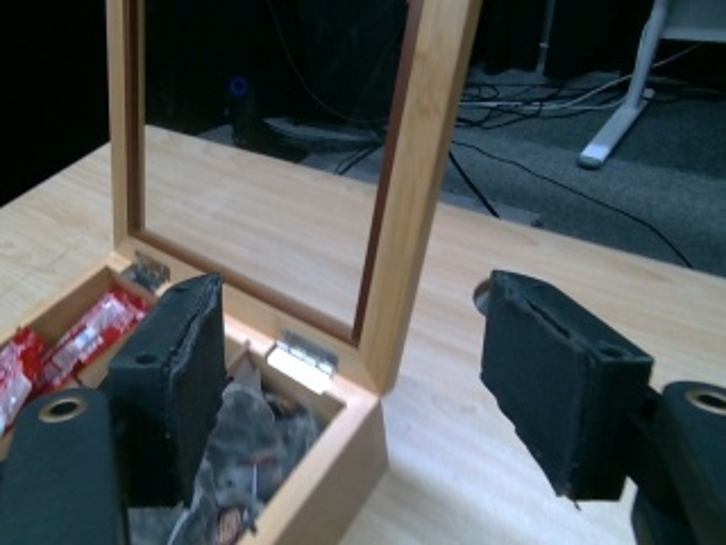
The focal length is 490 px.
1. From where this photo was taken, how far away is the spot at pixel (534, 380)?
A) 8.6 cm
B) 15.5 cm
A)
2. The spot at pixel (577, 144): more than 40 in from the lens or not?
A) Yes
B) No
A)
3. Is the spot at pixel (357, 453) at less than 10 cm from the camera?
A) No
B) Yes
A)
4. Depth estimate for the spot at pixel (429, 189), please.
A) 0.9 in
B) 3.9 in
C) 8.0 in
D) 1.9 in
C)
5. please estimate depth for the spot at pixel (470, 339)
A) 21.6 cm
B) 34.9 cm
B)
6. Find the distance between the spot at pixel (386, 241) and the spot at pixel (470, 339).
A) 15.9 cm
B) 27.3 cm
A)
